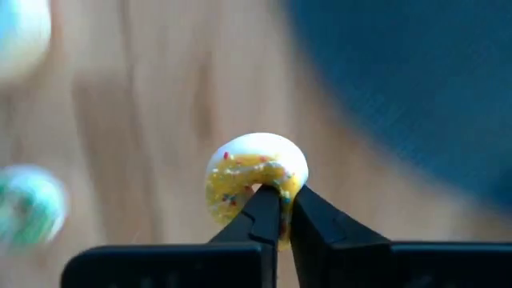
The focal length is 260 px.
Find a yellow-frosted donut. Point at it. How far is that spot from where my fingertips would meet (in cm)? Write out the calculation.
Where the fingertips would meet: at (286, 189), depth ≈ 10.9 cm
Yellow-frosted donut: at (244, 176), depth ≈ 9.3 cm
Forward = object depth - fingertip depth = 9.3 - 10.9 = -1.6 cm
Right of the fingertips ≈ -1.6 cm
Down from the fingertips ≈ -0.7 cm
Straight-line distance = √(forward² + right² + down²) = √((-1.6)² + (-1.6)² + (-0.7)²) = 2.4 cm
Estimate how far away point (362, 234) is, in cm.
6.1
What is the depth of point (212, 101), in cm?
15.9
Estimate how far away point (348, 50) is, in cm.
14.5
